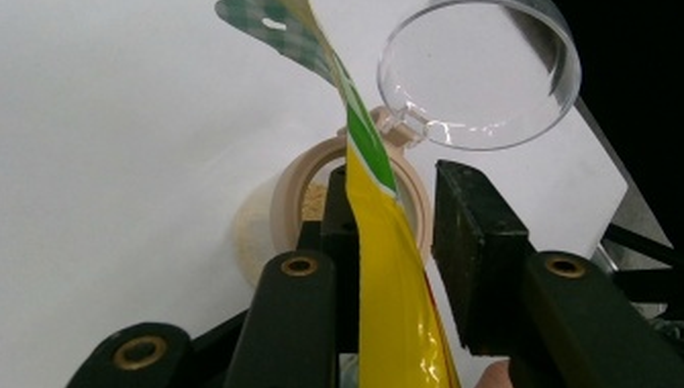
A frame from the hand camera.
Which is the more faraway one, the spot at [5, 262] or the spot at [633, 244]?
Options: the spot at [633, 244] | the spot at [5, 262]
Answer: the spot at [633, 244]
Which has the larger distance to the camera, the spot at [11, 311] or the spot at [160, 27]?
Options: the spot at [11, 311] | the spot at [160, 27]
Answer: the spot at [160, 27]
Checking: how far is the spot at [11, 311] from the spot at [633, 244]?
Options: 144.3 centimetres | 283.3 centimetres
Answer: 144.3 centimetres
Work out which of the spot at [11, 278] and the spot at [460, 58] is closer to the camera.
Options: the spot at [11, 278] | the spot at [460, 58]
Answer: the spot at [460, 58]
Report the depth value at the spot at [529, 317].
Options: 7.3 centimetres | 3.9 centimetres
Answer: 7.3 centimetres
